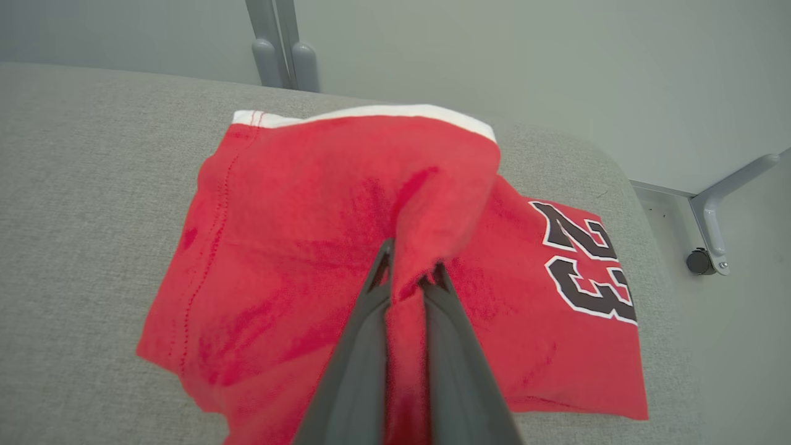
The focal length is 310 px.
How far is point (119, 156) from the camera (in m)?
0.227
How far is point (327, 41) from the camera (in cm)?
51.8
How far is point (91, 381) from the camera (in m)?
0.157
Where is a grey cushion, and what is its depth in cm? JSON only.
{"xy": [111, 133], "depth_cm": 23.8}
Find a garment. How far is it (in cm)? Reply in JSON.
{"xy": [336, 181], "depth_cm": 14.1}
